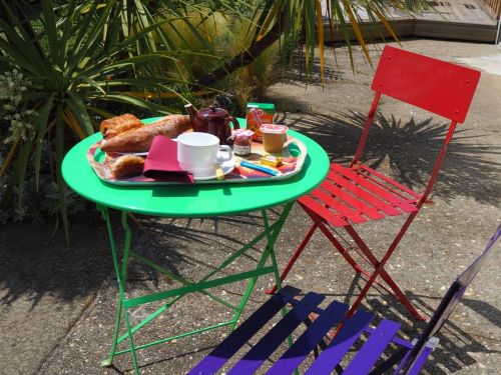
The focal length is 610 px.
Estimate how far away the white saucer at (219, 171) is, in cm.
220.9
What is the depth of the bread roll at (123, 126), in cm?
242.8
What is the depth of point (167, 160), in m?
2.07
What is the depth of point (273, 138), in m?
2.43
